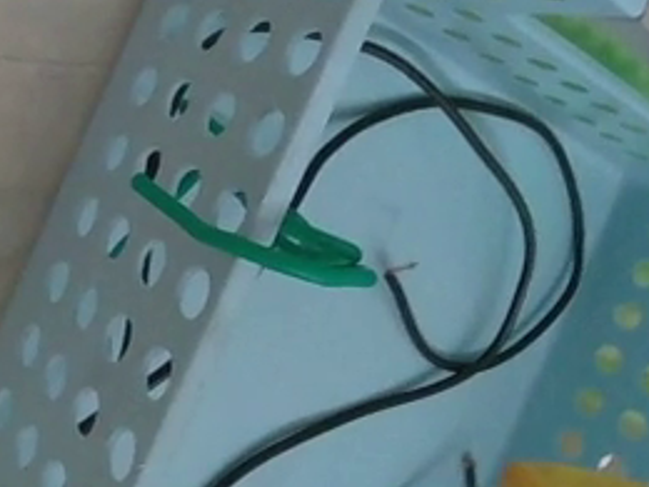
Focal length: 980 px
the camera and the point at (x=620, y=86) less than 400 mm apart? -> yes
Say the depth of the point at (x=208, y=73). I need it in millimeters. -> 184
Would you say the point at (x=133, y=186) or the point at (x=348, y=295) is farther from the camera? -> point at (x=348, y=295)
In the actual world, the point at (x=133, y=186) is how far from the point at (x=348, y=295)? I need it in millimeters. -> 113
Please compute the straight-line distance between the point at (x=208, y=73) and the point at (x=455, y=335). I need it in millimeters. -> 158
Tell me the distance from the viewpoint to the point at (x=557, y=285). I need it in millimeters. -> 340
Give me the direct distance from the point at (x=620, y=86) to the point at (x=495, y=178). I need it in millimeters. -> 67
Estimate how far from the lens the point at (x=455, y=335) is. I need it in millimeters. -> 316
